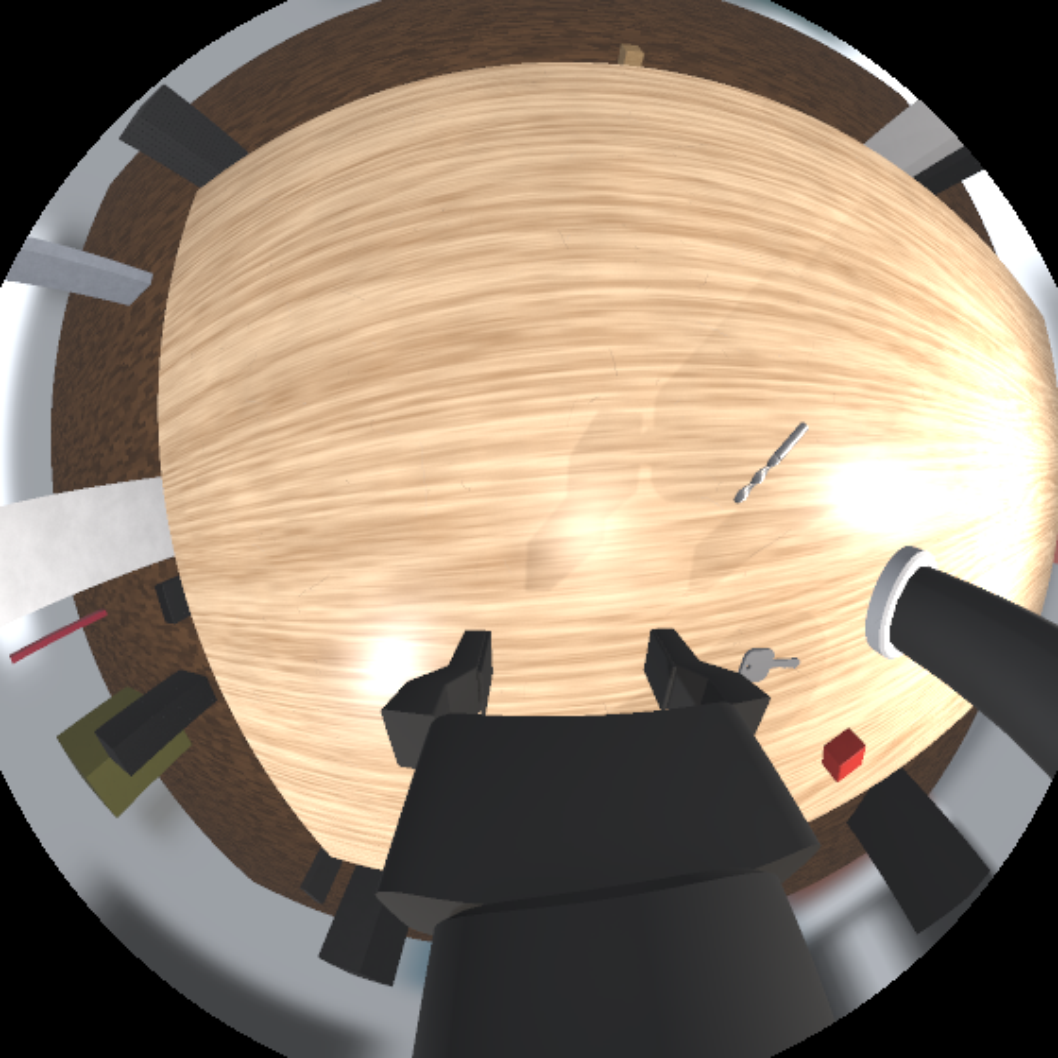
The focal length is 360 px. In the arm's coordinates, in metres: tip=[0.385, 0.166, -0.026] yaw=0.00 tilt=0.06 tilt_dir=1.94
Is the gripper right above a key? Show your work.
Key: pixel (764, 664)
Spot straight below the gripper: (566, 620)
Offset right in the picture ≈ 0.130 m
Offset up in the picture ≈ -0.037 m
Picture right, in the arm's axes = (cos(yaw), sin(yaw)) = (cos(0.00), sin(0.00)) = (1.000, 0.000)
Picture up, in the arm's axes = (-sin(yaw), cos(yaw)) = (0.000, 1.000)
Move = offset right · picture right + offset up · picture up = 0.130 · (1.000, 0.000) + (-0.037) · (0.000, 1.000) = (0.130, -0.037) m
Target = tip + move = (0.385, 0.166) + (0.130, -0.037) = (0.515, 0.129) m
Length of the move = √(0.130² + (-0.037)²) = 0.135 m
Lined up (within 0.02 m)? 0.135 ≥ 0.02, so no
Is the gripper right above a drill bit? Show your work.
Drill bit: pixel (773, 461)
Spot straight below the gripper: (566, 620)
Offset right in the picture ≈ 0.111 m
Offset up in the picture ≈ 0.088 m
Picture right, in the arm's axes = (cos(yaw), sin(yaw)) = (cos(0.00), sin(0.00)) = (1.000, 0.000)
Picture up, in the arm's axes = (-sin(yaw), cos(yaw)) = (0.000, 1.000)
Move = offset right · picture right + offset up · picture up = 0.111 · (1.000, 0.000) + 0.088 · (0.000, 1.000) = (0.111, 0.088) m
Target = tip + move = (0.385, 0.166) + (0.111, 0.088) = (0.496, 0.254) m
Length of the move = √(0.111² + 0.088²) = 0.142 m
Lined up (within 0.02 m)? 0.142 ≥ 0.02, so no
